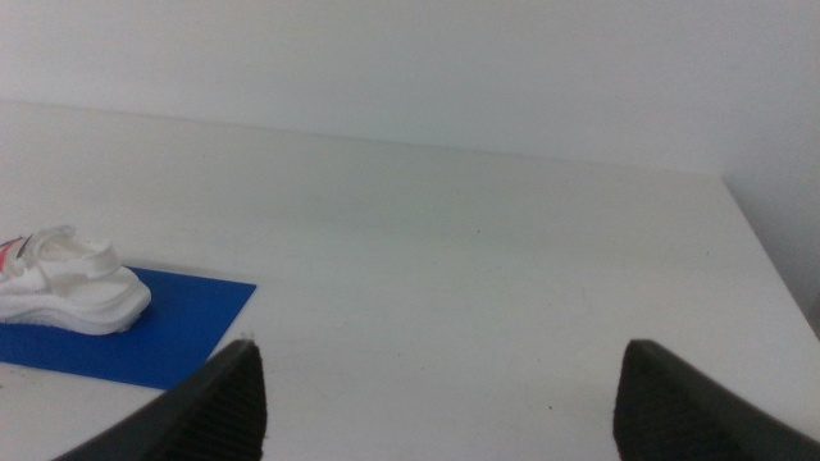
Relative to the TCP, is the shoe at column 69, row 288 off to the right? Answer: nope
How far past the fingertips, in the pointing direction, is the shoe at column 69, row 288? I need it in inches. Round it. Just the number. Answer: 8
